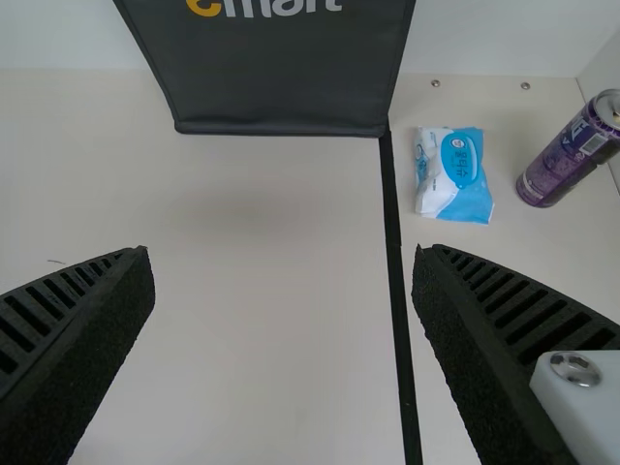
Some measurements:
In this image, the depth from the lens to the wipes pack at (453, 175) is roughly 45.3 centimetres.
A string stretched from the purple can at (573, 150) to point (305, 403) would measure 39.1 centimetres.
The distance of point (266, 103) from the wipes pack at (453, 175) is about 25.4 centimetres.
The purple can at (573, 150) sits 40.3 centimetres from the camera.
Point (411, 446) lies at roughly 38.0 centimetres from the camera.
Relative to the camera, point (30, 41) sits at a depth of 55.0 centimetres.
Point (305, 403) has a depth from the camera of 39.6 centimetres.
